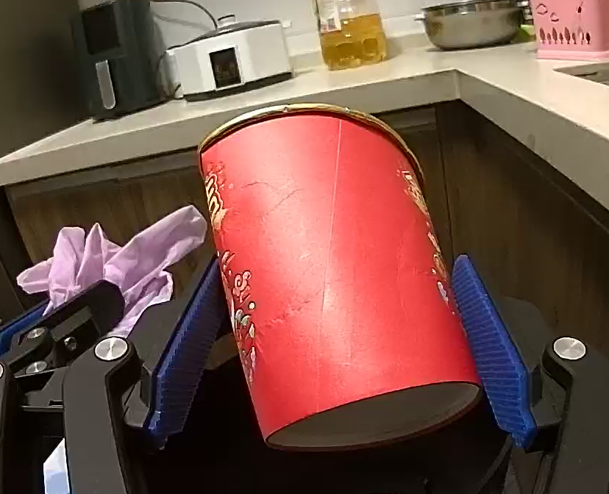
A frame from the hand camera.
Has the surface at (348, 20) got more than 22 inches of space between it and the camera?
=> yes
For this photo, is the surface at (423, 50) or the surface at (293, 308) closer to the camera?
=> the surface at (293, 308)
How far from the camera would you say the surface at (549, 145) is? Roughly is fine.
=> approx. 12 inches
